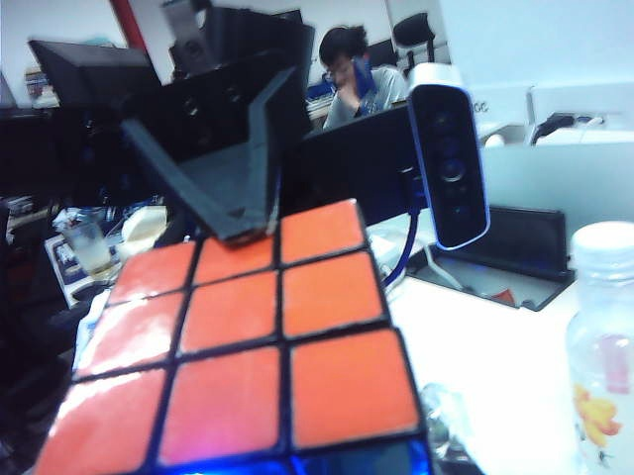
The distance between the lens and pixel (535,438) is 39.0 cm.
The nearer to the camera, of pixel (275,316) and pixel (156,37), is pixel (275,316).
The camera depth at pixel (227,119) is 16.3 cm.
Pixel (27,22) is more remote from the camera than pixel (387,252) by 240.2 cm.
Pixel (599,328) appears at a camera distance of 28.0 cm.
